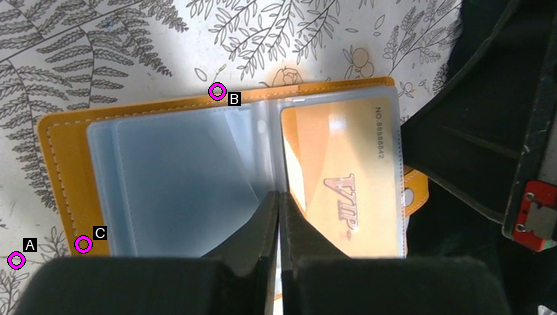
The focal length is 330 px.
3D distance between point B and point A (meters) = 0.098
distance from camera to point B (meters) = 0.139
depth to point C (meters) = 0.121
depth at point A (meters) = 0.120
